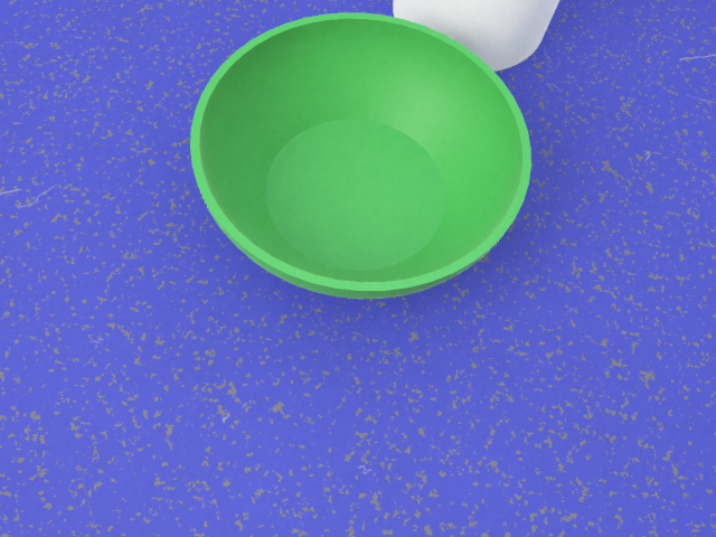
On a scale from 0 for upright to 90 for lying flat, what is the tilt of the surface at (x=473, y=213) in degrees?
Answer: 42°
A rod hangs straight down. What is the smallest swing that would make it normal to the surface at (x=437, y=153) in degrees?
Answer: 40°
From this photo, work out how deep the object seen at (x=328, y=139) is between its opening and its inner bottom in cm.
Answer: 4.1 cm
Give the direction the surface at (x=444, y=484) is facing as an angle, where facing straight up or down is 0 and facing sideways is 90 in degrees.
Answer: 0°
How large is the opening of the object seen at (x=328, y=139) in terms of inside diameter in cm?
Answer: 13.9 cm
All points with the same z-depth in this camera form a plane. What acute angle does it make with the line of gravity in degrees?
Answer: 62°
